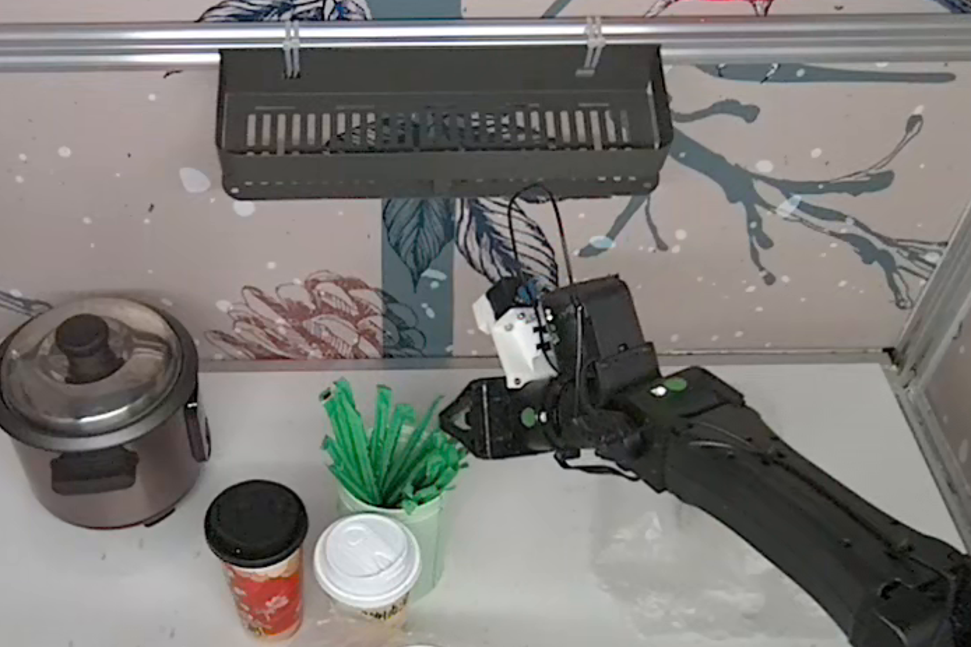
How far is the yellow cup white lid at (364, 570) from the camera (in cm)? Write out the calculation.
Edges: (312, 555), (415, 584)
Physical size ≈ 8.9 cm
Size in the image = √((415 - 312)² + (584 - 555)²) = 107 px
Focal length ≈ 1020 px
Distance = focal length × physical size / size in the image = 1020 × 8.9 / 107 = 84.8 cm
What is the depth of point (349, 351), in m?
1.274
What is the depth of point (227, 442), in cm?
116.9
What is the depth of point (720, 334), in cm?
126.2
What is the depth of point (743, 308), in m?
1.232
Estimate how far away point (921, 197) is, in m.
1.096
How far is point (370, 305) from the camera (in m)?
1.228
